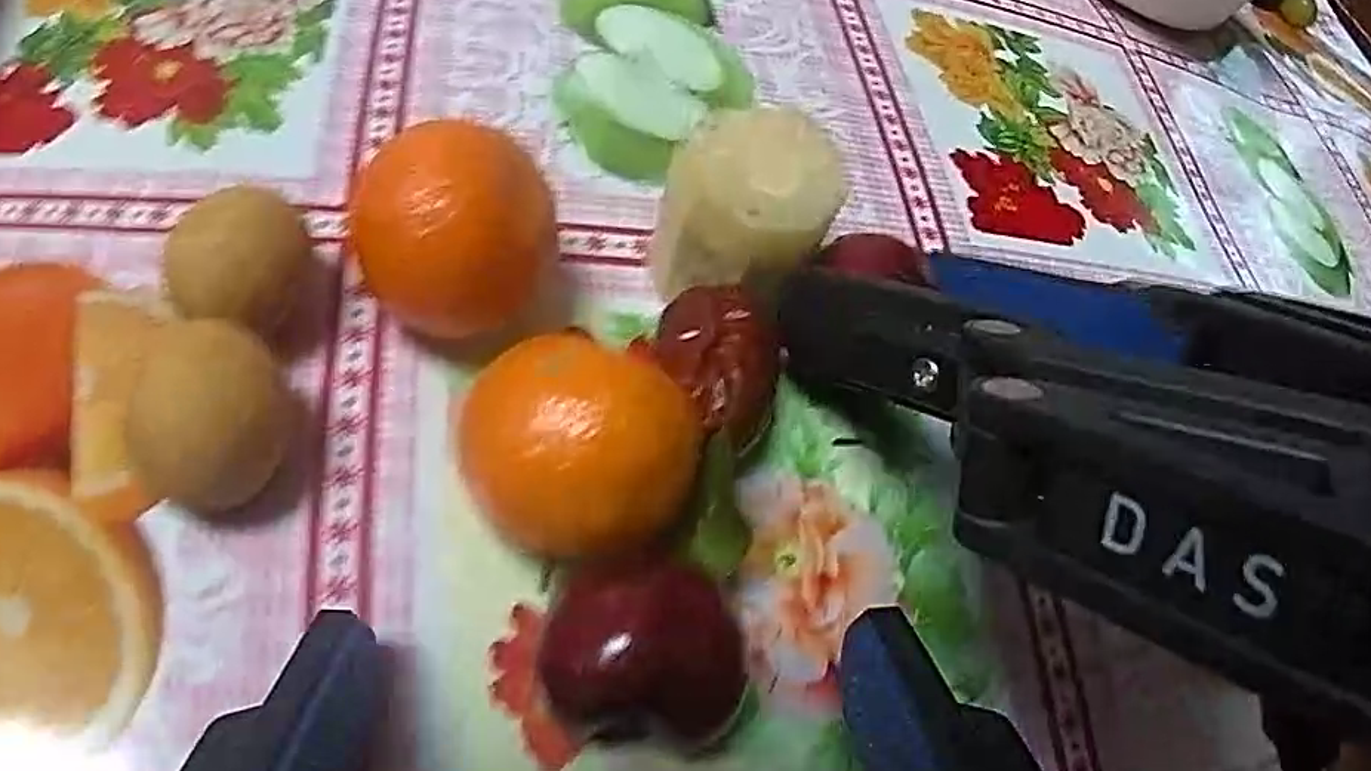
Before I do anything, I need to know how wide the dark red apple located at x=640, y=650 is. Report lengths in inches.
=> 1.1 inches
For this image, determine the depth of the dark red apple located at x=640, y=650.
1. 4.5 inches 2. 6.8 inches
=> 1
